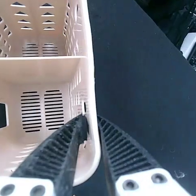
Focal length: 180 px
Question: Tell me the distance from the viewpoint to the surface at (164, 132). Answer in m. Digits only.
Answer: 0.314

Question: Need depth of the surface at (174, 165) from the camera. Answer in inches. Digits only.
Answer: 12.5

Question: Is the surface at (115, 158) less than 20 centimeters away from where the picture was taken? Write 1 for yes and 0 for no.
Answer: 1

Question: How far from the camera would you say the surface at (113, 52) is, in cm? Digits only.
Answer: 29.2

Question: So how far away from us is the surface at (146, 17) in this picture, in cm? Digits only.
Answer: 31.9

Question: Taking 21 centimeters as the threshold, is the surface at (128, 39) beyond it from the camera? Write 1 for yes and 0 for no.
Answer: 1

